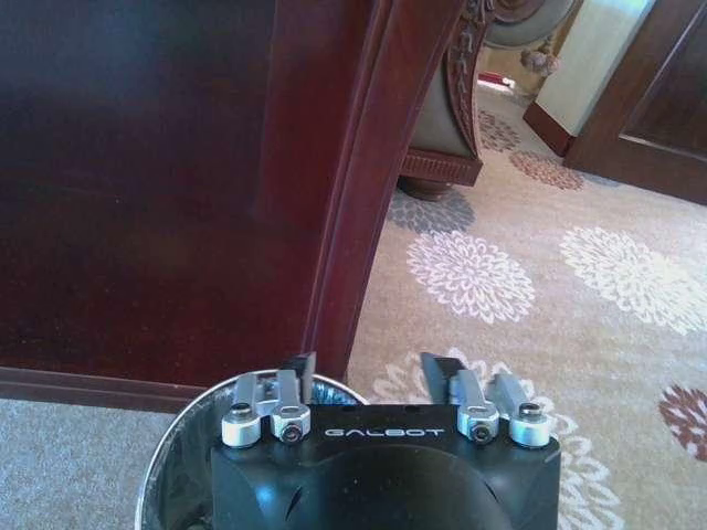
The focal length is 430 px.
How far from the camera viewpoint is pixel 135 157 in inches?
16.89

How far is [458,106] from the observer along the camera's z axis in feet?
3.535

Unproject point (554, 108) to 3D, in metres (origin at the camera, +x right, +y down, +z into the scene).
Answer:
(0.921, -0.716, 1.929)

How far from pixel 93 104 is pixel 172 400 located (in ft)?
1.365

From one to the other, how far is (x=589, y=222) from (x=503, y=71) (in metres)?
1.609

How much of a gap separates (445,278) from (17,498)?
84.7cm

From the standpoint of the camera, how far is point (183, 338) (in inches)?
22.53

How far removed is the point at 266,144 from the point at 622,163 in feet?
5.879

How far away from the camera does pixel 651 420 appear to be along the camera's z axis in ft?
2.725

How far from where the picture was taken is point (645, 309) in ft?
3.653

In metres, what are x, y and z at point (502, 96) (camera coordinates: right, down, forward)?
(0.831, -0.932, 2.335)

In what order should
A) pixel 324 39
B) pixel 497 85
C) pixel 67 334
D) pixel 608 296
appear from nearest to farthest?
pixel 324 39 < pixel 67 334 < pixel 608 296 < pixel 497 85

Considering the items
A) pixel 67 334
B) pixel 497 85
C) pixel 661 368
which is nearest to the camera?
pixel 67 334

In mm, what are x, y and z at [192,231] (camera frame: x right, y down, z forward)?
(-175, -41, 483)

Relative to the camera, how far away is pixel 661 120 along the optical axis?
162.8 centimetres

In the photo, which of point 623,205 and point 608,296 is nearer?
point 608,296

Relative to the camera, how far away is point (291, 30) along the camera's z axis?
14.71 inches

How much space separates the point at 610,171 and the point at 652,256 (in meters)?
0.566

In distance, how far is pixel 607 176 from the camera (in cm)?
177.1

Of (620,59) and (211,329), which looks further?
(620,59)

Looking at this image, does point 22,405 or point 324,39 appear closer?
point 324,39

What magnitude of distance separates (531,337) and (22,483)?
0.906 meters

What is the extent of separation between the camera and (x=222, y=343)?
58.4 centimetres
